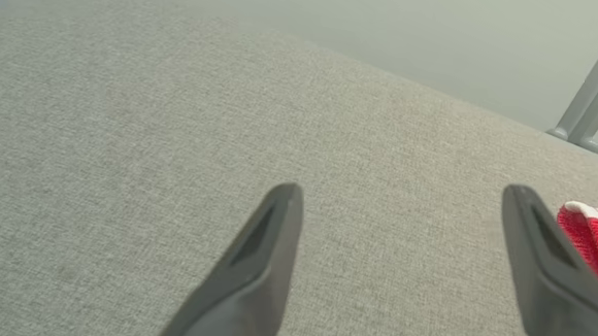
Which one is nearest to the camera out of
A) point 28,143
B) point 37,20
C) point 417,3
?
point 28,143

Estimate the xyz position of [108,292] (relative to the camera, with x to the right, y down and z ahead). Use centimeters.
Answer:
(-7.8, 5.2, 22.3)

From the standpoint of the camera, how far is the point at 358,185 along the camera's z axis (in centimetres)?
30.8

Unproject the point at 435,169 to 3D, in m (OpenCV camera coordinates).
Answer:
(0.095, 0.001, 0.340)

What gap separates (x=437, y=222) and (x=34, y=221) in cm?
20.7

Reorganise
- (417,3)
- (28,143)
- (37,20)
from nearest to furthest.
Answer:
1. (28,143)
2. (37,20)
3. (417,3)

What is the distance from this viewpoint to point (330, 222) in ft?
0.911

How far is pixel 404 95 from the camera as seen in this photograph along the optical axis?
421 mm

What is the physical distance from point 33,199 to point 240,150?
0.350 ft

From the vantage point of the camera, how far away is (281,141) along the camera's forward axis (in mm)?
324

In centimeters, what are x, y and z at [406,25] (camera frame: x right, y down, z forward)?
(15.9, -21.2, 72.9)

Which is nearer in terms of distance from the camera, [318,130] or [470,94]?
[318,130]

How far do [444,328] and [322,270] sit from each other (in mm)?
67

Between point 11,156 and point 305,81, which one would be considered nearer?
point 11,156

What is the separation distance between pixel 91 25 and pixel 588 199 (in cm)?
39.2

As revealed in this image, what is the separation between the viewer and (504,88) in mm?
742

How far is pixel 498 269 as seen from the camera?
0.907 feet

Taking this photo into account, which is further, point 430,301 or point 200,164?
point 200,164

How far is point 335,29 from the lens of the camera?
75.7 centimetres

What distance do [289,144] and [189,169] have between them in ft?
0.215

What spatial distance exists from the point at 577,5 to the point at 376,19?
0.287 m

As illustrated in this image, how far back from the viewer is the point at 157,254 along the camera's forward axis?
24.1 centimetres

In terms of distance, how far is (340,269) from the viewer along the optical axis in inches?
10.00
